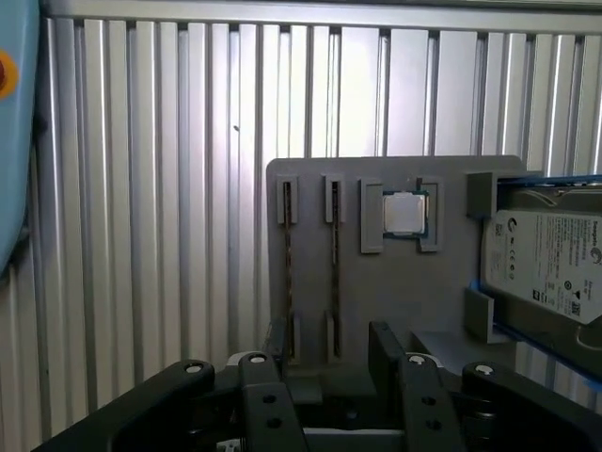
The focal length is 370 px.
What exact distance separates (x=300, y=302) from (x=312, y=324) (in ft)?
0.068

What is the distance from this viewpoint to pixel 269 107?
0.294 meters

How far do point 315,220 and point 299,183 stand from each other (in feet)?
0.105

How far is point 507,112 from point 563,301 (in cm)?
16.3

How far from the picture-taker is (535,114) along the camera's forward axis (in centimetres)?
30.0

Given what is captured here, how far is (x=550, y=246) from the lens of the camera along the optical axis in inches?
8.66

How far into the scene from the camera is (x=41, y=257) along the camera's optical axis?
0.300m

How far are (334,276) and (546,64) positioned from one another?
0.242 metres

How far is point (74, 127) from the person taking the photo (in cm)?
29.1

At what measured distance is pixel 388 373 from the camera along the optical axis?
118 millimetres

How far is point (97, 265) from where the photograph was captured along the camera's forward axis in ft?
0.990

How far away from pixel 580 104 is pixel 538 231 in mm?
148

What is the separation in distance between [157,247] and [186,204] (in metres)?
0.042

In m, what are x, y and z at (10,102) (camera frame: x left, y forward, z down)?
(0.203, 0.257, -0.089)

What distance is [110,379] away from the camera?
311mm

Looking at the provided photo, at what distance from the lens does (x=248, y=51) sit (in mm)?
289

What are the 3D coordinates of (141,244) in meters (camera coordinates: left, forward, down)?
(0.130, 0.301, 0.011)

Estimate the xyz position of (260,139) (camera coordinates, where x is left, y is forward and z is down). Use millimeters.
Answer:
(33, 296, -72)
